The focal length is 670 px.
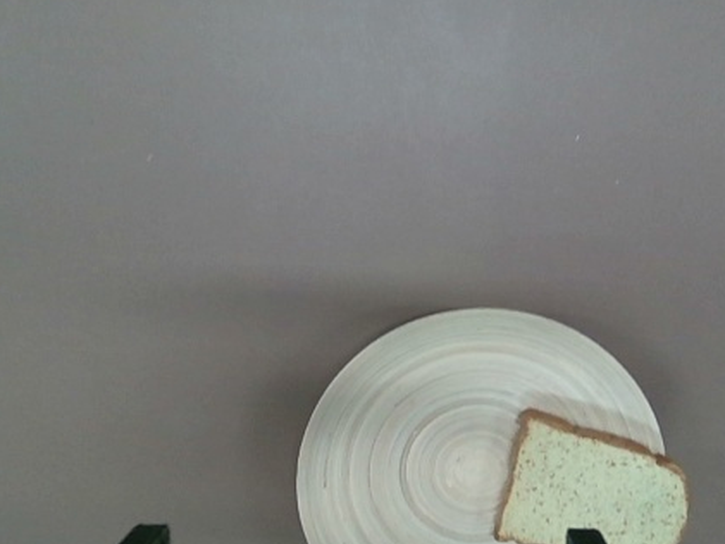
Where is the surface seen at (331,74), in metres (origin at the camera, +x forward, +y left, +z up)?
(0.520, 0.023, 0.152)

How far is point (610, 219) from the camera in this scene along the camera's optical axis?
52.5cm

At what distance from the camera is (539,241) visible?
0.533 meters

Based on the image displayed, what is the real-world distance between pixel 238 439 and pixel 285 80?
0.301 m

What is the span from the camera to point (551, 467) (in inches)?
20.70

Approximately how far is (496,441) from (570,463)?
0.210ft

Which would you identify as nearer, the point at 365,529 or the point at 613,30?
the point at 613,30

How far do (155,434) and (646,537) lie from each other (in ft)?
1.361

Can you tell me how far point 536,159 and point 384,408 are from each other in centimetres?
23.5

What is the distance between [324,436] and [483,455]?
0.135 metres

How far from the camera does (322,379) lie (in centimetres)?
56.6

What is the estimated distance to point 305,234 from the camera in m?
0.544

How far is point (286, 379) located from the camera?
567mm

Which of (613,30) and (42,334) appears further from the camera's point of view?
(42,334)

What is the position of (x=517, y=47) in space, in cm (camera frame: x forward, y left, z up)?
(50.7, -11.9, 17.2)

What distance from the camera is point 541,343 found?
515 millimetres

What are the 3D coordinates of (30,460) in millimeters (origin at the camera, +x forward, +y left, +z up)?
(591, 286, -163)

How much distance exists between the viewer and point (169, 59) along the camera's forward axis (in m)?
0.526

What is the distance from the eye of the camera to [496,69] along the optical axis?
1.675ft

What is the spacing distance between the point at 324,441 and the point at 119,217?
0.800ft

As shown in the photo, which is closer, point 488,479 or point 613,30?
point 613,30
